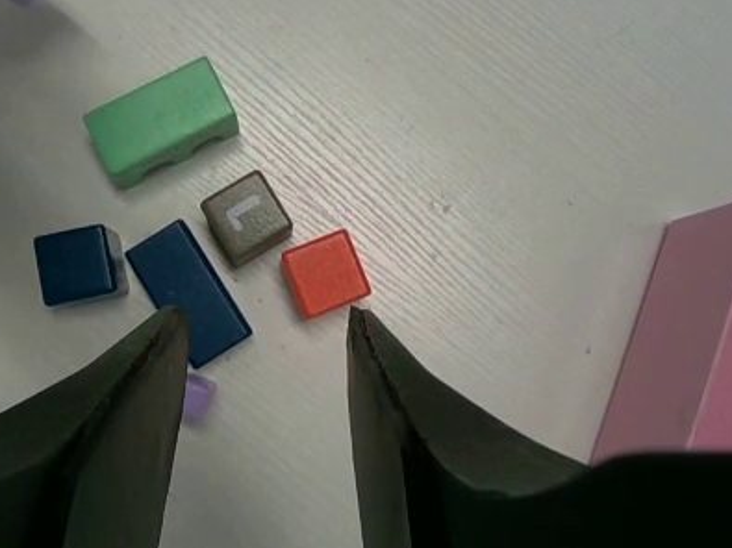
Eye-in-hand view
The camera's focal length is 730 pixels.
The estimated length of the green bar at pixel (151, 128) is 59mm.
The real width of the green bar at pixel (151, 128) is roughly 35mm.
